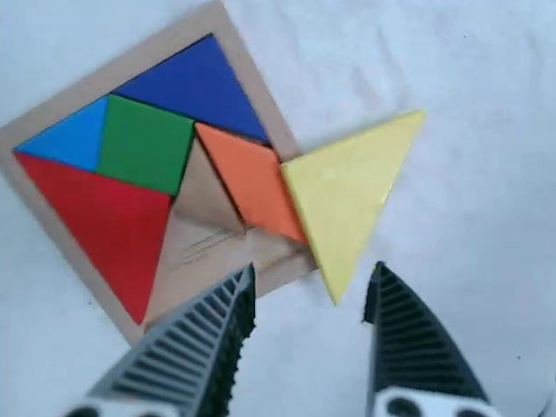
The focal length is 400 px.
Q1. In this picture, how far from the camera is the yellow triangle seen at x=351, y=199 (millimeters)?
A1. 174 millimeters

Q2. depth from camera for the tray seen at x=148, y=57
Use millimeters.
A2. 169 millimeters

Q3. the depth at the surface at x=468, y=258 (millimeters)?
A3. 192 millimeters

